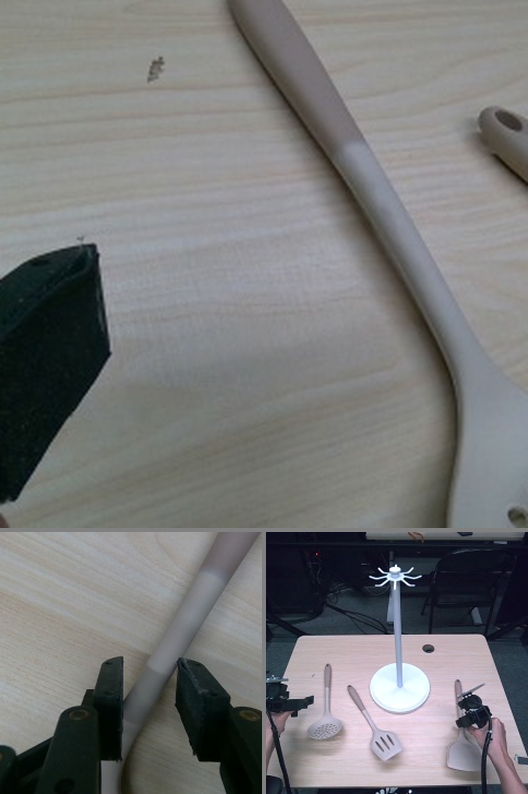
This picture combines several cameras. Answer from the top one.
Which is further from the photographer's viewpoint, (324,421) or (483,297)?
(483,297)

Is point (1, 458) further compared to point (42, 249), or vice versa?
point (42, 249)

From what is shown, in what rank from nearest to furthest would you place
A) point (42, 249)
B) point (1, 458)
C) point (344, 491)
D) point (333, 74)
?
point (1, 458) < point (344, 491) < point (42, 249) < point (333, 74)

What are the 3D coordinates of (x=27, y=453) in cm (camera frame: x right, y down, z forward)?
(-3.5, 2.8, 7.3)

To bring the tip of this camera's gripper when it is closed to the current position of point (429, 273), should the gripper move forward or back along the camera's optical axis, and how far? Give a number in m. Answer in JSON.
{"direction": "forward", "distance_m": 0.060}

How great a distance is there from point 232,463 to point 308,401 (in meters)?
0.032

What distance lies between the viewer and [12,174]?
187mm

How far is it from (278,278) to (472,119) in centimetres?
12.9

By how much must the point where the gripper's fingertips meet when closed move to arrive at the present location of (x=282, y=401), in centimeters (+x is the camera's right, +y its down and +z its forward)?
(-1.1, 4.5, 5.2)

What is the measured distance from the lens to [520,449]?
0.512ft

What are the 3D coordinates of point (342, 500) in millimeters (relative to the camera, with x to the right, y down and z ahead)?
(25, 76, 152)

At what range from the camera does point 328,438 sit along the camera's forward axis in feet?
0.521

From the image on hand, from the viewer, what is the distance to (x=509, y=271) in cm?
19.3

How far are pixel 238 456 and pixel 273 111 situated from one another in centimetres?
14.4

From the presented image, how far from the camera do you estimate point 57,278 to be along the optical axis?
0.265 feet

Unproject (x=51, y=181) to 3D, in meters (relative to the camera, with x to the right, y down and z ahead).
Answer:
(-0.081, -0.032, 0.188)

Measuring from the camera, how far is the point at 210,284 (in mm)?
177

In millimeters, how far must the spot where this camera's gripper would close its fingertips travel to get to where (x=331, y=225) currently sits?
85

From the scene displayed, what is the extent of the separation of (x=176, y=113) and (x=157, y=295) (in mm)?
83

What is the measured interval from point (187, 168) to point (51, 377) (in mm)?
132

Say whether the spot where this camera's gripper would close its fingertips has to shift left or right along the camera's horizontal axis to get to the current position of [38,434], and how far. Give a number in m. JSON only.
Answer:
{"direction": "left", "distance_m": 0.052}

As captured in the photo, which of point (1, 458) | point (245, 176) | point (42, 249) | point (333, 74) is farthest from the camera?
point (333, 74)

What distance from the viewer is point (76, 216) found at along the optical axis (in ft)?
0.601

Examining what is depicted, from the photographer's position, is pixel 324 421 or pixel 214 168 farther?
pixel 214 168

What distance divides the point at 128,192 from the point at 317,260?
0.078 m

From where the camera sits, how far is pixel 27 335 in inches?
2.84

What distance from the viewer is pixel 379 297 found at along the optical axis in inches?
7.16
